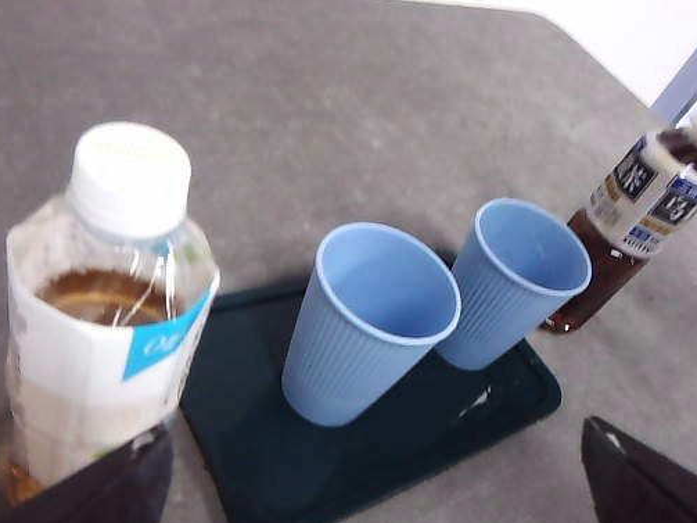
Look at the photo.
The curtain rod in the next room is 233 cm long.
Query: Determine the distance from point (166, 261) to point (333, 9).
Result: 66.5 centimetres
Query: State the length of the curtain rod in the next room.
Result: The curtain rod in the next room is 233 cm long.
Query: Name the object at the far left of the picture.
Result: a bottle with a white cap
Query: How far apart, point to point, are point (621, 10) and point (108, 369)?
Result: 126.2 centimetres
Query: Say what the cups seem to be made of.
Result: plastic
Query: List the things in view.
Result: Two blue cups on a dark tray, a white-capped bottle, a brown bottle, a grey surface and two dark gripper fingers are in view.
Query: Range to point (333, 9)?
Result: 78.4 centimetres
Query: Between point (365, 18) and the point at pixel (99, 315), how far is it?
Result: 69.6 centimetres
